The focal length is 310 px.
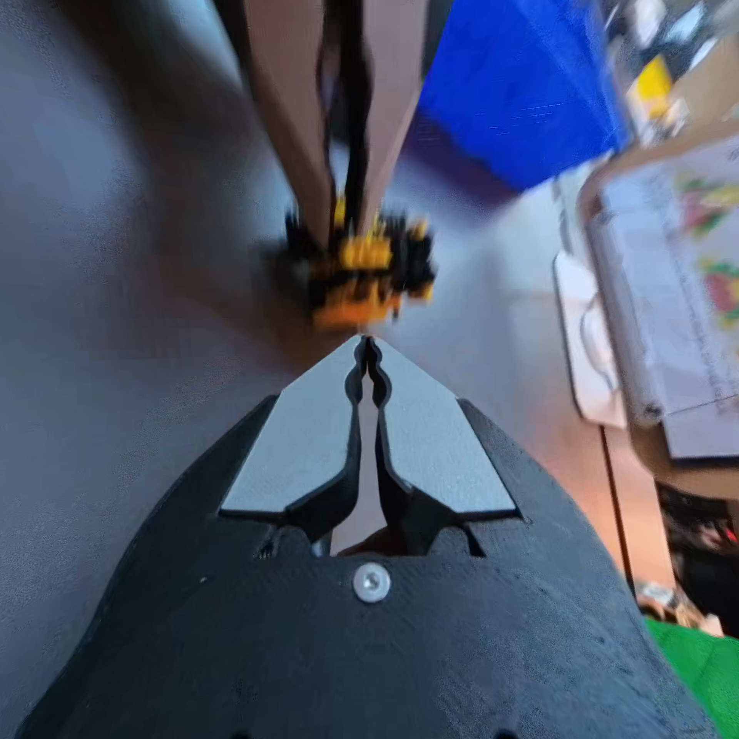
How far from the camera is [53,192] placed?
121 millimetres

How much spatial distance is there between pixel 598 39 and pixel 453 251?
36.1 cm

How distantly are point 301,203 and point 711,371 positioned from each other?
358mm

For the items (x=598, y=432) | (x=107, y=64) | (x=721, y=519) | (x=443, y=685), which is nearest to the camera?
(x=443, y=685)

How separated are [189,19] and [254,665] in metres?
0.28

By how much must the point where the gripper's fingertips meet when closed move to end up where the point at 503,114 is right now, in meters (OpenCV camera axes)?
(0.125, -0.223, 0.136)

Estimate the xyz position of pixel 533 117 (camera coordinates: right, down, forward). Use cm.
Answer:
(15.3, -23.5, 28.9)

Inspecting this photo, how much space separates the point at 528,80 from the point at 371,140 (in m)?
0.25

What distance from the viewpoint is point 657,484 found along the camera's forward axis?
184.3 cm

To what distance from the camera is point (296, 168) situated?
4.39 inches

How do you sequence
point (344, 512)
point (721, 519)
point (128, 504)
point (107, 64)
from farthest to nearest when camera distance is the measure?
1. point (721, 519)
2. point (107, 64)
3. point (128, 504)
4. point (344, 512)

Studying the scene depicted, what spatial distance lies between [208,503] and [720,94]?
103.33 inches

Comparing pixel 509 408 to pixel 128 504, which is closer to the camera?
pixel 128 504

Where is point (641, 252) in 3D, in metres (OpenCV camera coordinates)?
(0.262, -0.113, 0.299)

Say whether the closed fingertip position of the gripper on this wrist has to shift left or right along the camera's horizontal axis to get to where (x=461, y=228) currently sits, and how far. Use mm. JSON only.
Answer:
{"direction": "right", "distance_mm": 86}

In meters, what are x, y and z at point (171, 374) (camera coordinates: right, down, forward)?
(-0.083, 0.002, 0.130)

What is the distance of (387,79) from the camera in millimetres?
108

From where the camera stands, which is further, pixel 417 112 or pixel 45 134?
pixel 417 112

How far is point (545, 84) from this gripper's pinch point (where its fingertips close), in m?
0.29

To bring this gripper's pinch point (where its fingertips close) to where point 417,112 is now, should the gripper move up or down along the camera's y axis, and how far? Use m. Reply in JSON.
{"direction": "up", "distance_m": 0.227}

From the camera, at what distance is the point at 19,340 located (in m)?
0.11

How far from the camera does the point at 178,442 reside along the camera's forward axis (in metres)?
0.13

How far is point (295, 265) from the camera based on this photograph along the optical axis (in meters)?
0.18

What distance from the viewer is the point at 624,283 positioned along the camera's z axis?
0.29 metres

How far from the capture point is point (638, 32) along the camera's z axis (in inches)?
62.22

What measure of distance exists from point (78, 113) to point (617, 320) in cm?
40.7

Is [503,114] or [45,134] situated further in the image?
[503,114]
